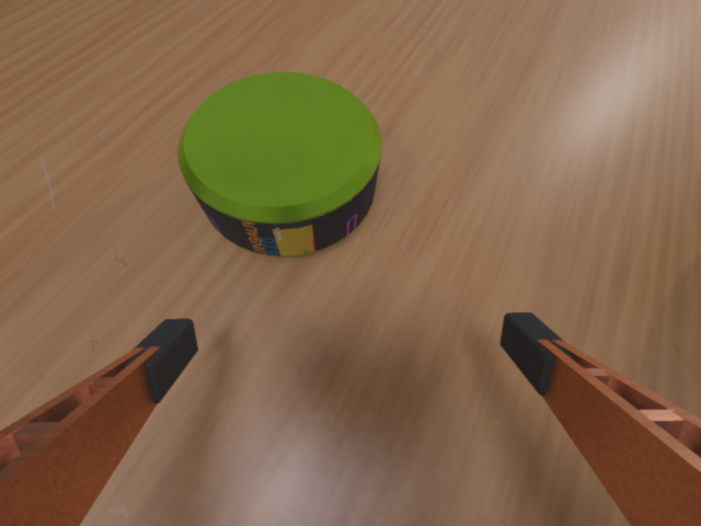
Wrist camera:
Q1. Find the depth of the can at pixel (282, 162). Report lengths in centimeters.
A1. About 13.0 cm.

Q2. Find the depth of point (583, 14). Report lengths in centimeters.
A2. About 25.2 cm.

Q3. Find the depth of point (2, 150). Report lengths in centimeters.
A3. About 17.3 cm.

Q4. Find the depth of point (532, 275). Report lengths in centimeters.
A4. About 15.1 cm.

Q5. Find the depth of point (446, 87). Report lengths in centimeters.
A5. About 20.9 cm.

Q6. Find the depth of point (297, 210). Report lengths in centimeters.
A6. About 12.2 cm.

